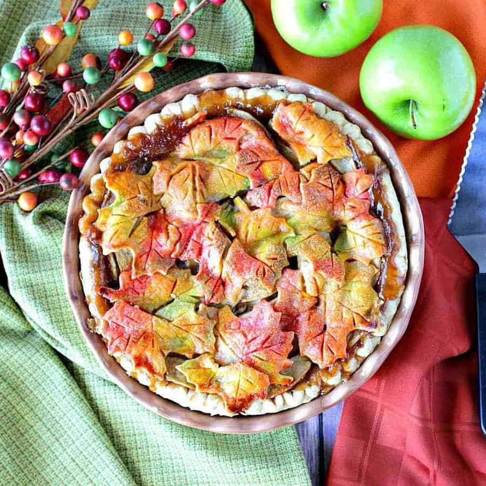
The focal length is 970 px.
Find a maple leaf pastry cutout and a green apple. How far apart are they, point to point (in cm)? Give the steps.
Maple leaf pastry cutout: pixel (235, 148), depth ≈ 67.0 cm
Green apple: pixel (419, 81), depth ≈ 70.0 cm
Difference across the image ≈ 14.2 cm
Depth difference = 70.0 - 67.0 = 3.0 cm
Total distance = √(difference across the image² + depth difference²) = √(14.2² + 3.0²) = 14.5 cm
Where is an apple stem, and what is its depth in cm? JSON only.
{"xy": [412, 114], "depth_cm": 72.5}
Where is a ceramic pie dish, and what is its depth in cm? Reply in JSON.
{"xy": [242, 251], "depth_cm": 66.5}
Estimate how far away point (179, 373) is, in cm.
68.2
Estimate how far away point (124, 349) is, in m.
0.67
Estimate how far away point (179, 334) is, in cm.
66.9
